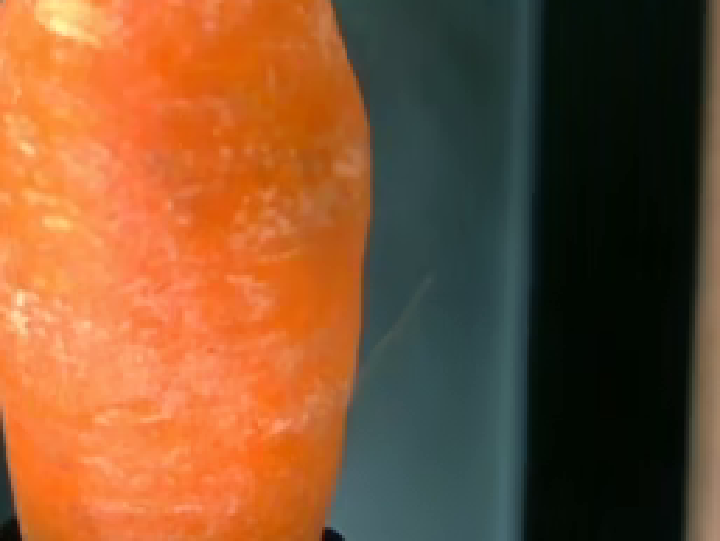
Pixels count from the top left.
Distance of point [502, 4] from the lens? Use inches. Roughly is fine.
8 in.
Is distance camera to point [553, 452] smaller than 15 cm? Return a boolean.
false
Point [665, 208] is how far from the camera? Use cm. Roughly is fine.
The camera is 23 cm from point [665, 208].
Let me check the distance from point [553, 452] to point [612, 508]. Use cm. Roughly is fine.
Roughly 2 cm in a straight line.
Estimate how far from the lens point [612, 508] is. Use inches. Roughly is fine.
9 in from the camera.
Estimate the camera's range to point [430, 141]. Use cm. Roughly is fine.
Around 20 cm.
